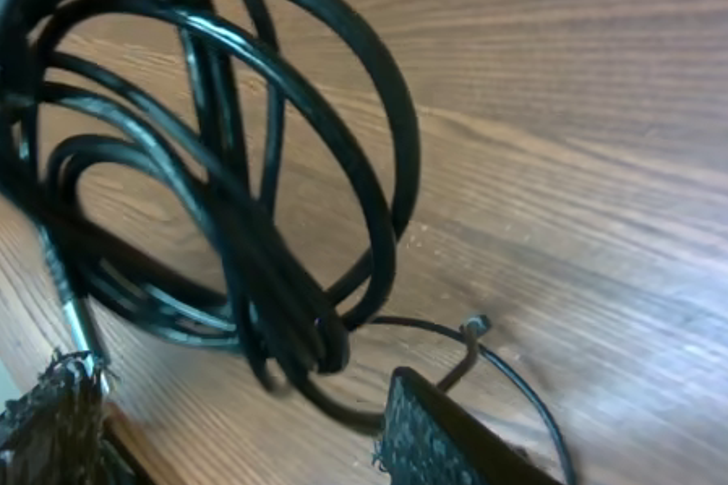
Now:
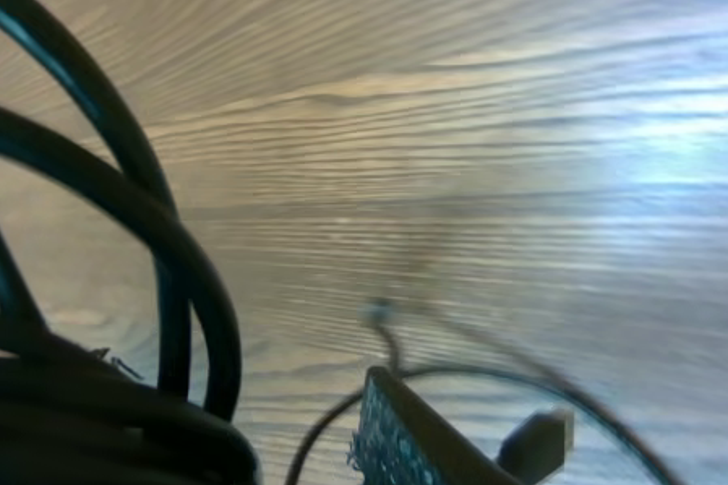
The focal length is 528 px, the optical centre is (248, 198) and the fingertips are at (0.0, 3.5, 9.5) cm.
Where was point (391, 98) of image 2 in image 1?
[516, 150]
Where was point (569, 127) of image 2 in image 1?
[655, 237]
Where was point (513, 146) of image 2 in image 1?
[600, 231]
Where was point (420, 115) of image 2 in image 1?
[533, 174]
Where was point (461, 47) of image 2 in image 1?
[595, 136]
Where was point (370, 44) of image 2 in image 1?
[518, 100]
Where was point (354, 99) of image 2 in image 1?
[483, 137]
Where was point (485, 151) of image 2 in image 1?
[574, 225]
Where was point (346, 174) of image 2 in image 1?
[445, 193]
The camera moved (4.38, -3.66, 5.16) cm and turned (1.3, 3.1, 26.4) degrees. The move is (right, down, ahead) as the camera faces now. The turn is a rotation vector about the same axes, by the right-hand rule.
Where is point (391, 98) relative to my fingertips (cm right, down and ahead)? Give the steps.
Same point in image 1: (516, 150)
Lens distortion: small
With the camera's turn undone = (516, 150) rotated by (-1.3, -3.1, -26.4) degrees = (436, 58)
Parallax in x = 436 - 391 = 45 px
Pixels from centre = 436 - 248 = 188 px
Depth = (focal length * move right - pixels from centre * move ahead) / parallax = (528 * 4.38 - 188 * 5.16) / 45 = (2312.64 - 970.08) / 45 = 1342.56 / 45 = 29.8 cm
Right of the camera = (x - centre x) * depth / focal length = (391 - 248) * 29.8 / 528 = 8.1 cm
Down from the camera = (y - centre y) * depth / focal length = (98 - 198) * 29.8 / 528 = -5.6 cm
Offset = (right, down, depth) - fingertips = (8.1, -5.6, 29.8) - (0.0, 3.5, 9.5) = (8.1, -9.1, 20.3) cm
Between the fingers? no
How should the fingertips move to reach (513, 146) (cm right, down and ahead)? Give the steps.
Same point in image 1: (600, 231)
Lens distortion: small
With the camera's turn undone = (600, 231) rotated by (-1.3, -3.1, -26.4) degrees = (542, 93)
Parallax in y = 93 - 146 = -53 px
Pixels from centre = 93 - 198 = -105 px
Depth = (focal length * move down - pixels from centre * move ahead) / parallax = (528 * (-3.66) - (-105) * 5.16) / (-53) = (-1932.48 - (-541.8)) / (-53) = -1390.68 / (-53) = 26.2 cm
Right of the camera ≈ 13.3 cm
Down from the camera ≈ -2.6 cm
Offset = (right, down, depth) - fingertips = (13.3, -2.6, 26.2) - (0.0, 3.5, 9.5) = (13.3, -6.1, 16.7) cm
Between the fingers? no
